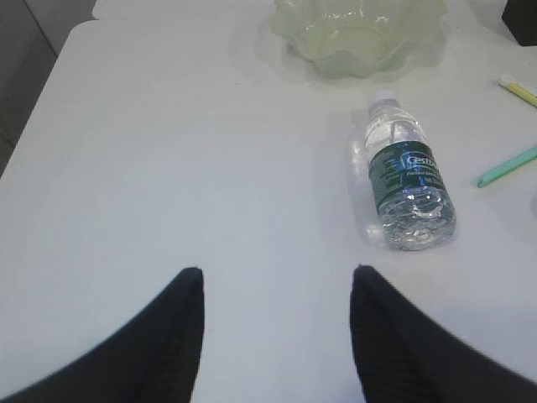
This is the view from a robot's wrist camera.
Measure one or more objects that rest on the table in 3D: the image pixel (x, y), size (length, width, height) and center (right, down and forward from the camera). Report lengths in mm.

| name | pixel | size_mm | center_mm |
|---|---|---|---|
| clear plastic water bottle | [415, 211] | [170, 55, 58] | [120, -37, 399] |

